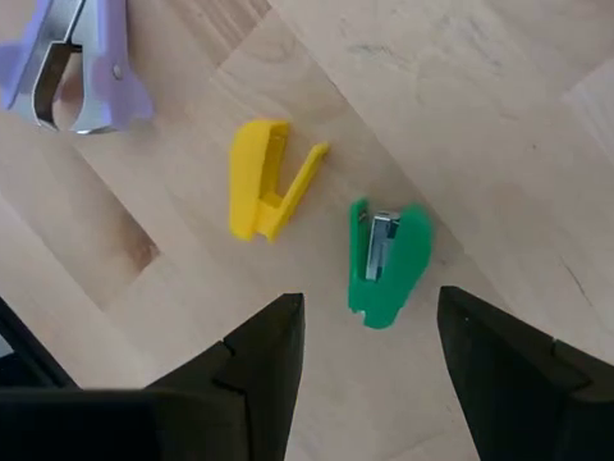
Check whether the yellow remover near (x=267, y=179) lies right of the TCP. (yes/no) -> no
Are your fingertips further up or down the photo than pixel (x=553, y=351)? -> The fingertips are further up in the photo.
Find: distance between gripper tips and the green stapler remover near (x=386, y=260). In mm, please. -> The gap is 23 mm.
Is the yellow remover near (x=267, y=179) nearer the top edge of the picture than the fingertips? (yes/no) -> Yes.
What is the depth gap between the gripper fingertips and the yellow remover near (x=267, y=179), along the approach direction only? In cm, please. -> 3.4 cm or so.
